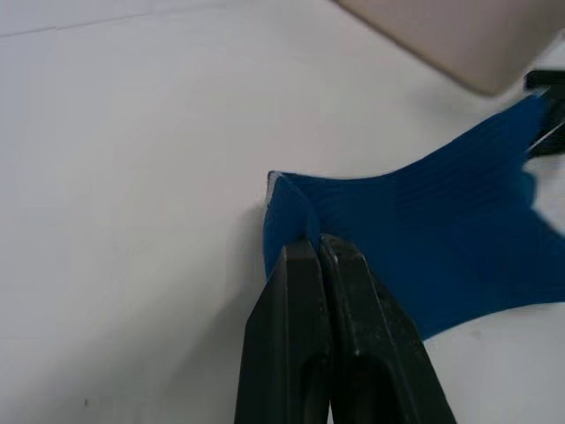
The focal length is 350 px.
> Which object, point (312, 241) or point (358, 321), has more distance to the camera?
point (312, 241)
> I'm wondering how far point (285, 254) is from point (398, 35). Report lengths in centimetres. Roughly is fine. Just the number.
32
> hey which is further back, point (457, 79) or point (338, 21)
point (338, 21)
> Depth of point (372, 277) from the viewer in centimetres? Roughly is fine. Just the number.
7
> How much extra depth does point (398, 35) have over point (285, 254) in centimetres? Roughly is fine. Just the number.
25
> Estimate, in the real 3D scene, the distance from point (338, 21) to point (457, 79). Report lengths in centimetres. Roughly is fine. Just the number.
14
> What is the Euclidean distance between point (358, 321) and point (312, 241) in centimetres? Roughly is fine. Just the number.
3
